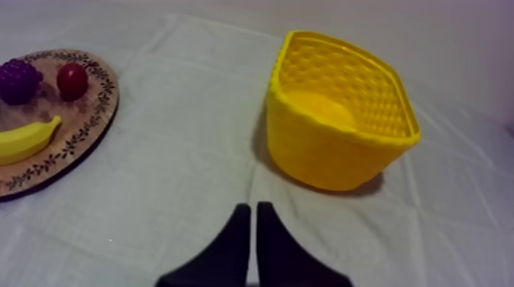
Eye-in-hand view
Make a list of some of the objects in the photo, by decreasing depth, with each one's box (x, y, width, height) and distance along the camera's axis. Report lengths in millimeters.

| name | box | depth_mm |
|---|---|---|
| yellow plastic basket | [267, 31, 153, 160] | 463 |
| red toy fruit | [57, 63, 31, 39] | 331 |
| round wooden plate | [0, 50, 119, 149] | 323 |
| purple toy grapes | [0, 59, 43, 46] | 297 |
| yellow toy banana | [0, 116, 61, 50] | 249 |

